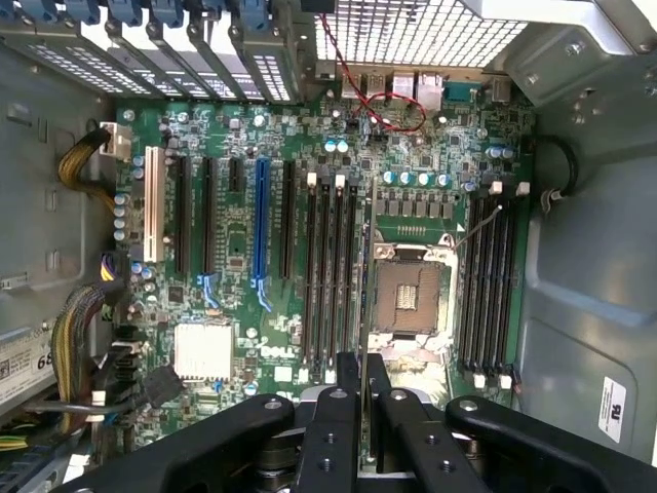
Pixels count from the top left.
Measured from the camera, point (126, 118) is 308 millimetres away.
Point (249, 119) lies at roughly 309 millimetres from the camera.
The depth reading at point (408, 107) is 301 millimetres.
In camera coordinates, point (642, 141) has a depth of 197 millimetres.
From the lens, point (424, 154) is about 310 millimetres away.
